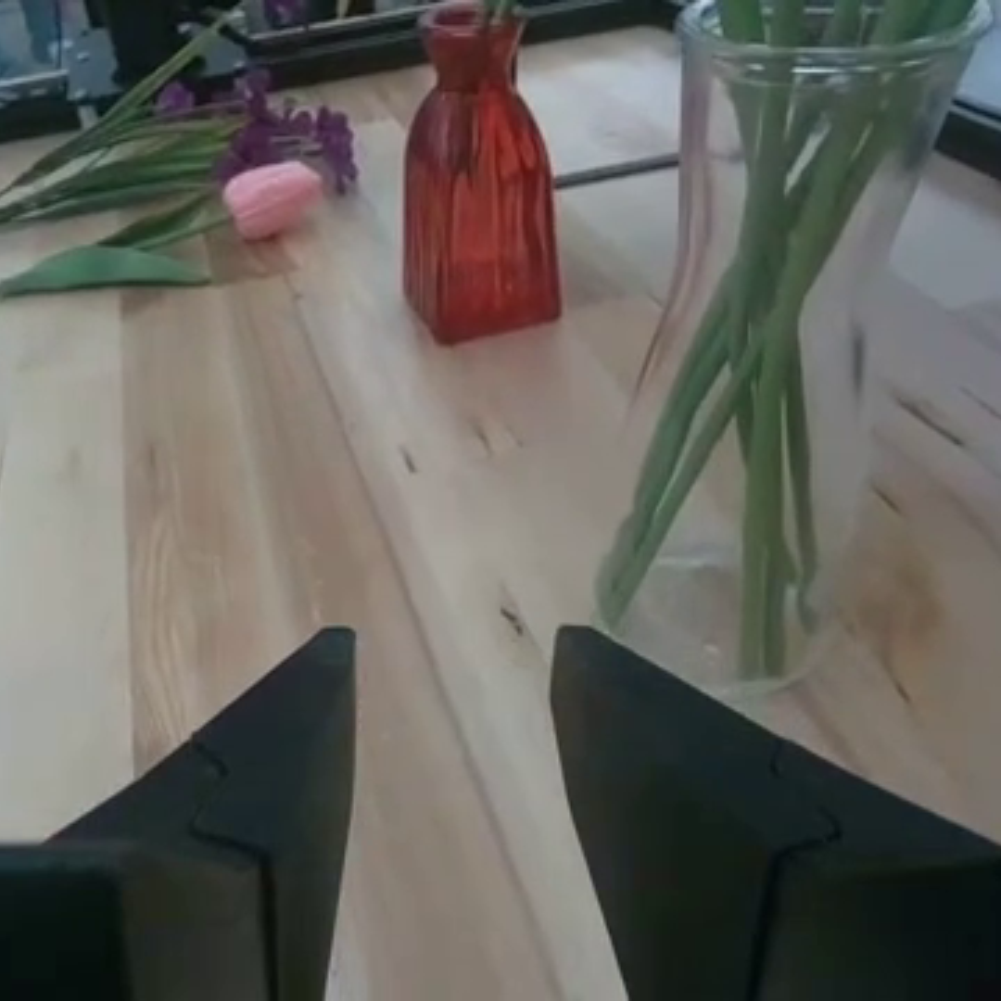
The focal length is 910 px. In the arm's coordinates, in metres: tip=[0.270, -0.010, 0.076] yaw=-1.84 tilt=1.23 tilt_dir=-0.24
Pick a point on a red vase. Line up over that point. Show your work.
Red vase: pixel (482, 237)
Spot straight below the gripper: (465, 990)
Offset right in the image ≈ 0.027 m
Offset up in the image ≈ 0.246 m
Image right, in the arm's axes = (cos(yaw), sin(yaw)) = (cos(-1.84), sin(-1.84)) = (-0.266, -0.964)
Image up, in the arm's axes = (-sin(yaw), cos(yaw)) = (0.964, -0.266)
Move = offset right · image right + offset up · image up = 0.027 · (-0.266, -0.964) + 0.246 · (0.964, -0.266) = (0.230, -0.091) m
Goal = tip + move = (0.270, -0.010) + (0.230, -0.091) = (0.500, -0.101) m
Distance to move = √(0.230² + (-0.091)²) = 0.247 m
Lined up before moving (within 0.02 m)? 0.247 ≥ 0.02, so no
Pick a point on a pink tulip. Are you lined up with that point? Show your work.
Pink tulip: pixel (271, 193)
Spot straight below the gripper: (465, 990)
Offset right in the image ≈ -0.065 m
Offset up in the image ≈ 0.359 m
Image right, in the arm's axes = (cos(yaw), sin(yaw)) = (cos(-1.84), sin(-1.84)) = (-0.266, -0.964)
Image up, in the arm's axes = (-sin(yaw), cos(yaw)) = (0.964, -0.266)
Move = offset right · image right + offset up · image up = -0.065 · (-0.266, -0.964) + 0.359 · (0.964, -0.266) = (0.363, -0.033) m
Goal = tip + move = (0.270, -0.010) + (0.363, -0.033) = (0.633, -0.043) m
Distance to move = √(0.363² + (-0.033)²) = 0.364 m
Lined up (within 0.02 m)? 0.364 ≥ 0.02, so no
